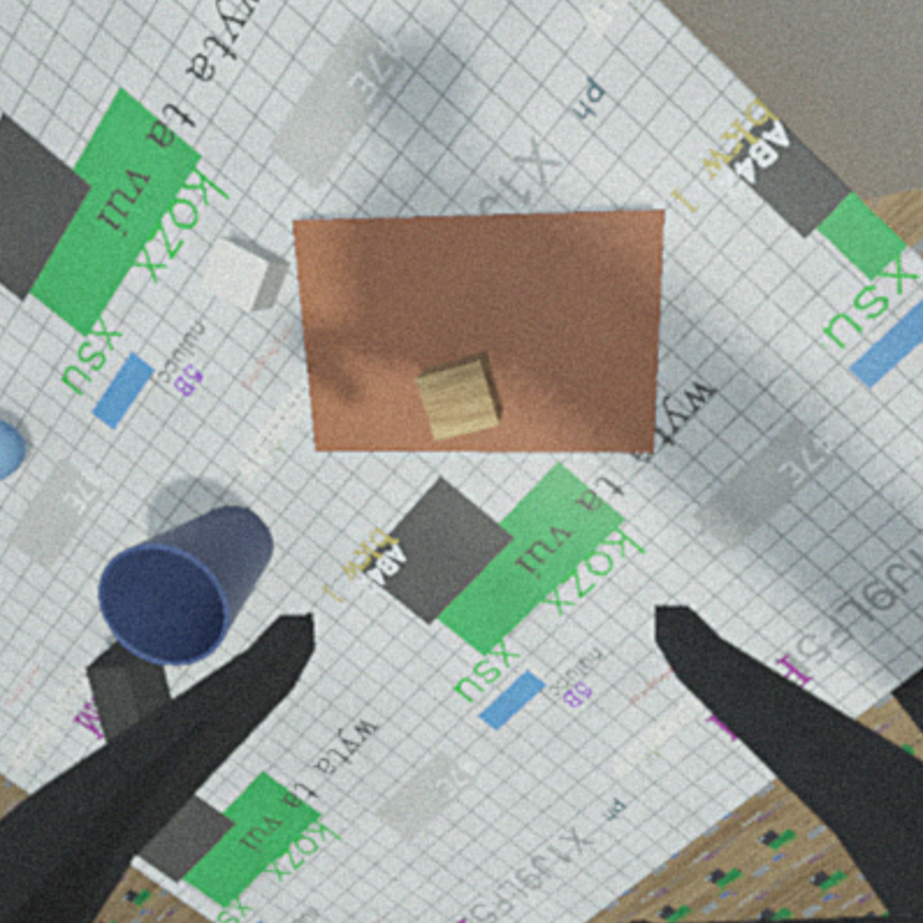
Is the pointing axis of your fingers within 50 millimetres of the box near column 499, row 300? nope
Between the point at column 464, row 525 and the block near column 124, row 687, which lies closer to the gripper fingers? the point at column 464, row 525
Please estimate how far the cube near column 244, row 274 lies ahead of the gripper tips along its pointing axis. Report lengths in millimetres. ~180 millimetres
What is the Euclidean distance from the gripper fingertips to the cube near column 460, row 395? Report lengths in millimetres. ~153 millimetres
